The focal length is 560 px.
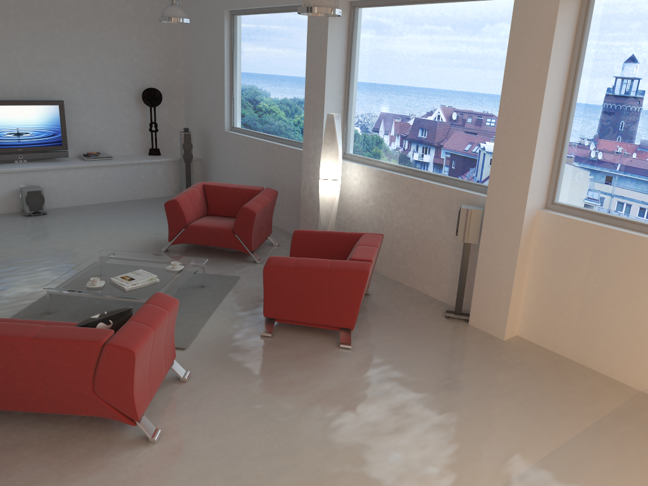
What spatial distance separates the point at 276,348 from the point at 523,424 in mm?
2009

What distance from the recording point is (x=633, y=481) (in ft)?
11.1

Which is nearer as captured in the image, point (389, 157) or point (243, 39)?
point (389, 157)

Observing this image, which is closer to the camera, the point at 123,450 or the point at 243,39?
the point at 123,450

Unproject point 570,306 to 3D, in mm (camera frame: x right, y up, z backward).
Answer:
(2081, -537, -4738)

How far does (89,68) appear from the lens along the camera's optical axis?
8.90 meters

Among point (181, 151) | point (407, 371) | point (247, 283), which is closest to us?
point (407, 371)

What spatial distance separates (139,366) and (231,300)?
7.48ft

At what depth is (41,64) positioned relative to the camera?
27.8ft

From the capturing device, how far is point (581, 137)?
458 cm

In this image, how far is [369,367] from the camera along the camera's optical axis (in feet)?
14.8

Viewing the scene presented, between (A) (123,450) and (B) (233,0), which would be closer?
(A) (123,450)

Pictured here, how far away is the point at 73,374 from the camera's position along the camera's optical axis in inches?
130

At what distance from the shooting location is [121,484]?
316cm

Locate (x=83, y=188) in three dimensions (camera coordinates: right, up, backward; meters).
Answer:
(-3.76, 0.84, -8.76)

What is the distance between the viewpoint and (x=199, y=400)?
396 cm

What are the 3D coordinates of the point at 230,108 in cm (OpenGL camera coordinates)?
(-150, 214, -895)

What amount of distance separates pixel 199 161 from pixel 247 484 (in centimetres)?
741

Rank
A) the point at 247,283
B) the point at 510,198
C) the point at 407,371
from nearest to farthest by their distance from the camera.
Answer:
the point at 407,371 → the point at 510,198 → the point at 247,283

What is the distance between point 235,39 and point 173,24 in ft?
5.37

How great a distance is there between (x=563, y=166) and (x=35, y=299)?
16.4 feet

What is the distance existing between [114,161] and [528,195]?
668 centimetres

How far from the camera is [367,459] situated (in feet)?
11.4
